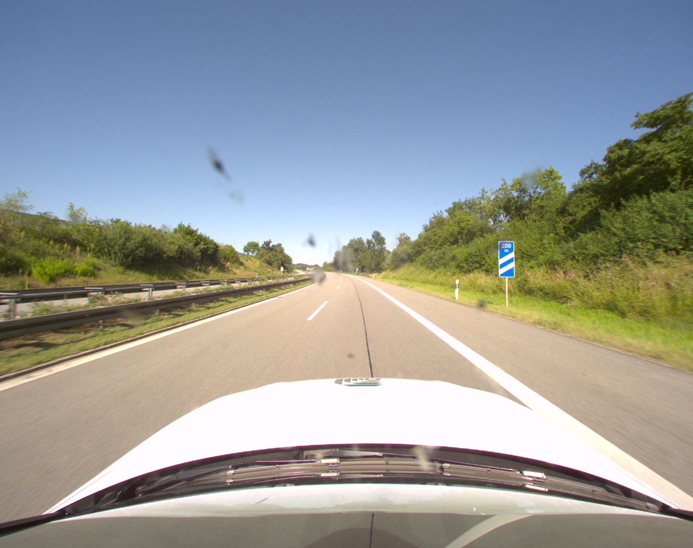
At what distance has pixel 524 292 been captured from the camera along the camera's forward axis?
14506mm

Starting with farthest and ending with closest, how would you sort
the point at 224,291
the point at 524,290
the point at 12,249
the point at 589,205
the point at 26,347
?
the point at 12,249
the point at 589,205
the point at 524,290
the point at 224,291
the point at 26,347

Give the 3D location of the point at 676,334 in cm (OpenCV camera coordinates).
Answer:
(788, 143, 659)

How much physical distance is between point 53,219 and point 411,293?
3195 centimetres

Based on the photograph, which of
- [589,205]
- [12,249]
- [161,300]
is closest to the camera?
[161,300]

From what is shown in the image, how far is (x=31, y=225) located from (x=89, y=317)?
93.7ft

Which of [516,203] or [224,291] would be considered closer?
[224,291]

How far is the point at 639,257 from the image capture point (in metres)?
9.34

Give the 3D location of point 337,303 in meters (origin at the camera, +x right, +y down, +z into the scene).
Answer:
(-0.42, 1.42, 13.90)

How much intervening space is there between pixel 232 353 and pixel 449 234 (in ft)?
134

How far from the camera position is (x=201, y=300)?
1113 centimetres

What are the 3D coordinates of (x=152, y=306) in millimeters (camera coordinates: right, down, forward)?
(-5602, 930, 8446)

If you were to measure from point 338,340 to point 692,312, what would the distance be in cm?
903

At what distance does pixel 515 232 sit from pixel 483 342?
1997 centimetres

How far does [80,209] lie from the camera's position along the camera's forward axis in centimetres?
2869

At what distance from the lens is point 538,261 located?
15.0 m

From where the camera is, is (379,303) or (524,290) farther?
(524,290)

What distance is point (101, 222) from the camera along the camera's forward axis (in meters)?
30.1

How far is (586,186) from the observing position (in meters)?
18.7

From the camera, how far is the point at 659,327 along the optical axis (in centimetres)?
735

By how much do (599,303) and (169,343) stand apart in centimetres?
1331

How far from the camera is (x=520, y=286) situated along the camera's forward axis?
1515 cm

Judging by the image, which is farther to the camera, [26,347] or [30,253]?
[30,253]
